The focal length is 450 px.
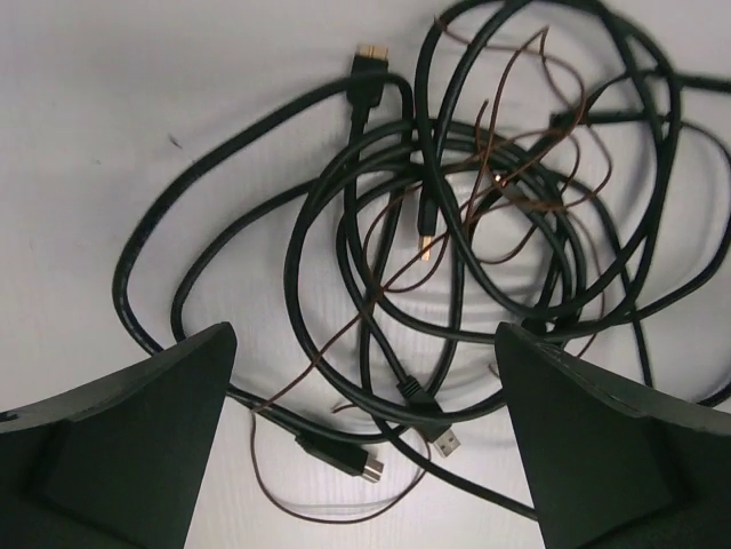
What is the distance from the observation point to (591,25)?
20.6cm

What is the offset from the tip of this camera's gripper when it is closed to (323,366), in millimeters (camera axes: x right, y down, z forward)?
(-15, 21, 66)

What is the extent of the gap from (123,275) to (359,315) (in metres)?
0.109

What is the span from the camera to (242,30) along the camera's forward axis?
0.189m

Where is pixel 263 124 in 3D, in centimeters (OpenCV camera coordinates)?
(-4.1, -7.1, 19.3)

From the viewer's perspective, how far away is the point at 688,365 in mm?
262

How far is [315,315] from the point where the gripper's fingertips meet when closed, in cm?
8.1

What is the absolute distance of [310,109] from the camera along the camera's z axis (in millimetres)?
201

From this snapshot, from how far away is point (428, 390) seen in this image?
9.64 inches

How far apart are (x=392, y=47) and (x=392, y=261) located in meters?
0.099

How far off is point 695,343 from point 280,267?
0.809ft

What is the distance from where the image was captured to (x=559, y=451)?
3.89 inches

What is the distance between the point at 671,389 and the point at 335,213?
231 millimetres

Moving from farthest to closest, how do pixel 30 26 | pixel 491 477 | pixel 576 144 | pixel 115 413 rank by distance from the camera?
pixel 491 477 → pixel 576 144 → pixel 30 26 → pixel 115 413

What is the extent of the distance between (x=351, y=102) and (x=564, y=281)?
0.143m

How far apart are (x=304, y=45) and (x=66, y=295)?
0.518ft

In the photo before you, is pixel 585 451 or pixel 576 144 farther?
pixel 576 144

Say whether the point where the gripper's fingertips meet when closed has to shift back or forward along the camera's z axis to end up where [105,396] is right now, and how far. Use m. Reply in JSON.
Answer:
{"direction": "back", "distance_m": 0.063}

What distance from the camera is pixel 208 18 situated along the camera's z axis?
0.612 ft

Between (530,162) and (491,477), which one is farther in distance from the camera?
(491,477)

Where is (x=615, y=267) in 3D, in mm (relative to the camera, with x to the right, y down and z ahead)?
(137, -11, 232)

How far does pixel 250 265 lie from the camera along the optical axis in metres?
0.217

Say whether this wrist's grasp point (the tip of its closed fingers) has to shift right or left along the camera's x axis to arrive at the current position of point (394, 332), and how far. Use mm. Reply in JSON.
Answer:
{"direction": "right", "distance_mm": 21}

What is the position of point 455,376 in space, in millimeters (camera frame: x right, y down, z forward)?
(55, 50, 249)

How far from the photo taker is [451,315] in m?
0.238

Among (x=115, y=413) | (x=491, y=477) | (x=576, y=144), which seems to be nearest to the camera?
(x=115, y=413)

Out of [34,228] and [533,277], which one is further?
[533,277]
